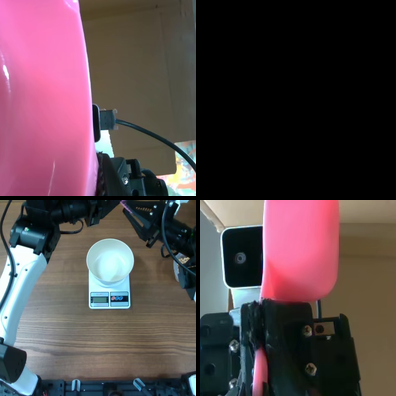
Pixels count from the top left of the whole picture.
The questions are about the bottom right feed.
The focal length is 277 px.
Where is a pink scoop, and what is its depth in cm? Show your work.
Position in the image: (298, 230)
Opposite edges: (263, 234), (339, 237)
Span in pixels = sqrt((339 - 263)^2 + (237 - 234)^2) = 76 px
Physical span ≈ 3.4 cm
Depth = focal length * physical span / span in pixels = 277 * 3.4 / 76 = 12.4 cm
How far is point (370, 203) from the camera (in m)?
0.745
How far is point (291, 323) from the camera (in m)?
0.126
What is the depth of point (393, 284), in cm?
88.1
